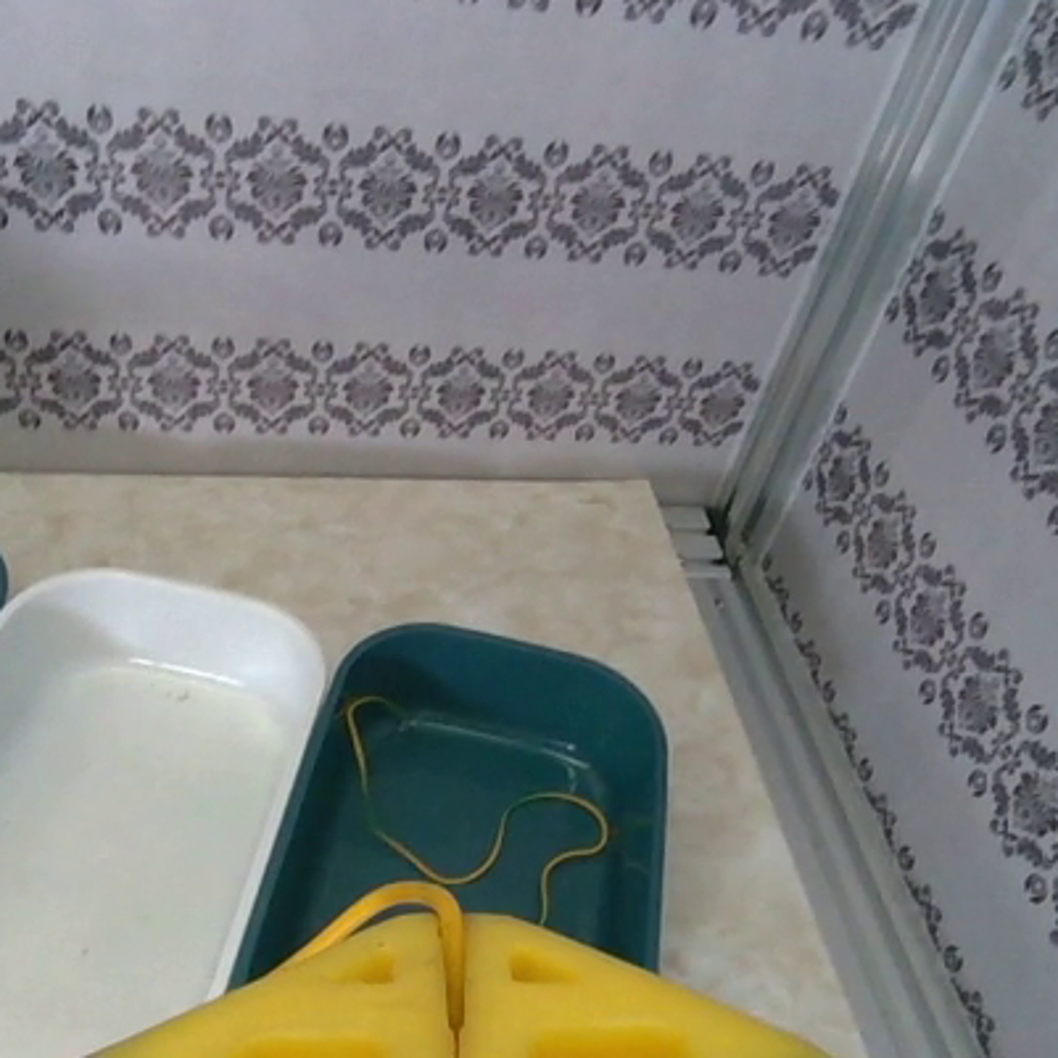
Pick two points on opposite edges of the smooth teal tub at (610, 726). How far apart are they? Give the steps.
Real span ≈ 17.1 cm
Edges: (288, 804), (666, 804)
Span in the image = 666 - 288 = 378 px
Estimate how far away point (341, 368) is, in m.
0.646
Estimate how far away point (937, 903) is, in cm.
56.5
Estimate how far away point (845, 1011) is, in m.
0.486
